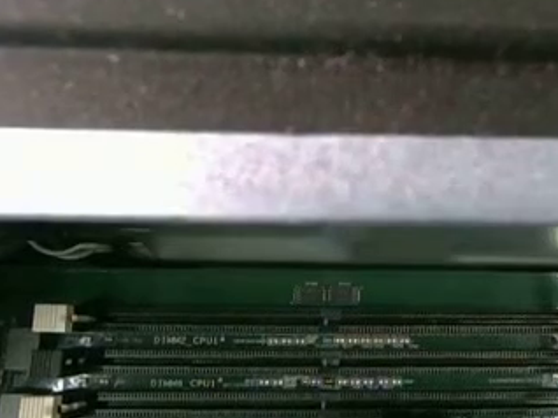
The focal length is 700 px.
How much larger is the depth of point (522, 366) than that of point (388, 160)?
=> 138 millimetres
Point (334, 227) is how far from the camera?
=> 41 millimetres
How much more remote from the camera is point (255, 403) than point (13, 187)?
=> 142 millimetres
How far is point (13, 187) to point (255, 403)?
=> 150 millimetres
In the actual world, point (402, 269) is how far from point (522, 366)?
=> 40 millimetres
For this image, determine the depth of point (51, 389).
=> 183 millimetres
